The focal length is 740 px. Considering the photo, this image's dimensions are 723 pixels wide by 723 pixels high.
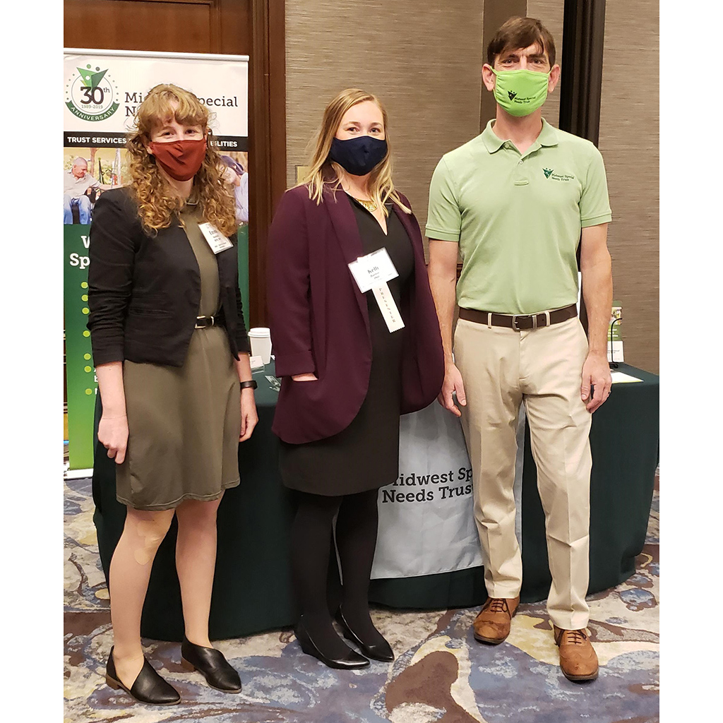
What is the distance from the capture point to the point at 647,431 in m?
2.42

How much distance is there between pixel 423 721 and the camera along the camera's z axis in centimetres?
181

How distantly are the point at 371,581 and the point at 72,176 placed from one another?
2402 millimetres

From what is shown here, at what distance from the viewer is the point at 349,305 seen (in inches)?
71.3

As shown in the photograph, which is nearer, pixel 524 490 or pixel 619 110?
pixel 524 490

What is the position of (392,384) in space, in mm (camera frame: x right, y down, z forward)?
(79, 59, 1926)

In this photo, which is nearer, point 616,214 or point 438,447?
point 438,447

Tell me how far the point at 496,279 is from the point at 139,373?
0.94 m

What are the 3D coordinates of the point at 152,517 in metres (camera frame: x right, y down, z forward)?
(-0.50, 0.37, 1.77)

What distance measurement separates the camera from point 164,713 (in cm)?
181

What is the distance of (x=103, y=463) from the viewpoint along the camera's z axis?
2033mm

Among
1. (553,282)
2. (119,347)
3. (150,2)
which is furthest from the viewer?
(150,2)

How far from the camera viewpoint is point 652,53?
159 inches

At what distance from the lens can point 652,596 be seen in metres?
2.48

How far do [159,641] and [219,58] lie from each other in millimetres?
2613

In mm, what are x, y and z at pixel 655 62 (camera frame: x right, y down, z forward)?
(1571, -1598, 3977)

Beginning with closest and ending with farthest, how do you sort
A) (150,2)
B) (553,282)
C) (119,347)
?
(119,347) < (553,282) < (150,2)

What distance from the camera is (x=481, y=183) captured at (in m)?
1.95

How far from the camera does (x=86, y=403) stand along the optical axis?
3.63m

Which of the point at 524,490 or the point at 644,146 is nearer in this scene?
the point at 524,490

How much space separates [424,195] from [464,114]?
0.51 m

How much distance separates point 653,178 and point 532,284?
2.66 metres

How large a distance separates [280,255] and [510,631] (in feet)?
4.33
